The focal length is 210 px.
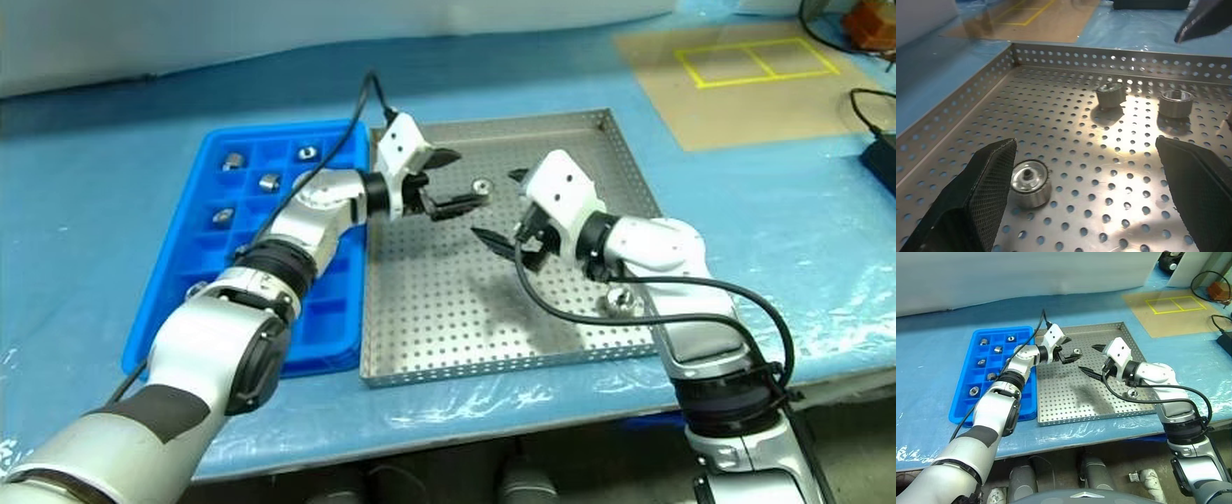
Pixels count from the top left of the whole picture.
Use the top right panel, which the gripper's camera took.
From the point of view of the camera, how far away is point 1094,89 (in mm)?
305

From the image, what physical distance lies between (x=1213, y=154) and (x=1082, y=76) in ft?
0.92

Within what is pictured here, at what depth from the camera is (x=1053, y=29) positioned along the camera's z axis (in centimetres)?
51.4

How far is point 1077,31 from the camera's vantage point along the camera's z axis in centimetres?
49.2

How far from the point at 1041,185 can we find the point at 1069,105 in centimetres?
14.0

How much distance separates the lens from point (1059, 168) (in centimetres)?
20.3

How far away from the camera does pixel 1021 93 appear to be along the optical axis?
0.31m

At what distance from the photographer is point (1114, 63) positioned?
0.33 meters

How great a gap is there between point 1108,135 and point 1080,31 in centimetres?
35.5

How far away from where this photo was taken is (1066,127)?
0.809 feet

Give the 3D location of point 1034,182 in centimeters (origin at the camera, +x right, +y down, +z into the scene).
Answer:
(-2.3, 4.3, 16.7)

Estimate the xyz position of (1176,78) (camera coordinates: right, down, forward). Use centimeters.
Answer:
(17.1, -7.7, 30.6)

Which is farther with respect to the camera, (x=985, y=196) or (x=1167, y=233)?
(x=1167, y=233)

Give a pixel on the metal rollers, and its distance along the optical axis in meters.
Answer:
[1031,181], 0.167 meters

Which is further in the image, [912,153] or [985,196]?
[912,153]

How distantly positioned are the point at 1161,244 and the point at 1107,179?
64 mm

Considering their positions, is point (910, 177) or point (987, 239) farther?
point (910, 177)

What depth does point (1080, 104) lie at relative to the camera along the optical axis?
277mm
